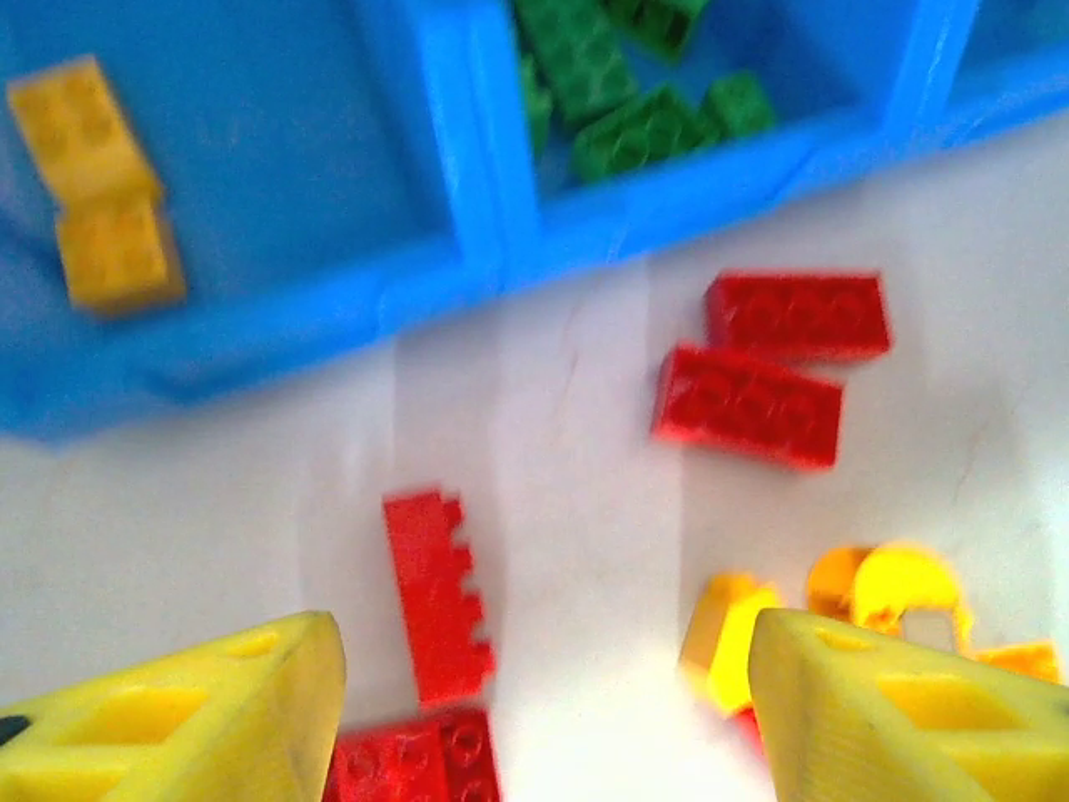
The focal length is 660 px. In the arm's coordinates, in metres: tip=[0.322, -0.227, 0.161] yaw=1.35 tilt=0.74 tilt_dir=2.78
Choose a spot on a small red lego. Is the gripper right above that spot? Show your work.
Small red lego: at (451, 664)
Going straight down, the gripper lands at: (497, 616)
Offset right in the picture ≈ -0.015 m
Offset up in the picture ≈ -0.013 m
Picture right, in the arm's axes = (cos(yaw), sin(yaw)) = (cos(1.35), sin(1.35)) = (0.219, 0.976)
Picture up, in the arm's axes = (-sin(yaw), cos(yaw)) = (-0.976, 0.219)
Move = offset right * picture right + offset up * picture up = -0.015 * (0.219, 0.976) + (-0.013) * (-0.976, 0.219) = (0.009, -0.017) m
Goal = tip + move = (0.322, -0.227) + (0.009, -0.017) = (0.331, -0.244) m
Distance to move = sqrt(0.009^2 + (-0.017)^2) = 0.019 m
Lined up (within 0.02 m)? 0.019 < 0.02, so yes
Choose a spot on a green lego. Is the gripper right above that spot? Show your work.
Green lego: at (570, 34)
Going straight down, the gripper lands at: (497, 616)
Offset right in the picture ≈ 0.027 m
Offset up in the picture ≈ 0.220 m
Picture right, in the arm's axes = (cos(yaw), sin(yaw)) = (cos(1.35), sin(1.35)) = (0.219, 0.976)
Picture up, in the arm's axes = (-sin(yaw), cos(yaw)) = (-0.976, 0.219)
Move = offset right * picture right + offset up * picture up = 0.027 * (0.219, 0.976) + 0.220 * (-0.976, 0.219) = (-0.209, 0.075) m
Goal = tip + move = (0.322, -0.227) + (-0.209, 0.075) = (0.113, -0.152) m
Distance to move = sqrt((-0.209)^2 + 0.075^2) = 0.222 m
Lined up (within 0.02 m)? 0.222 >= 0.02, so no
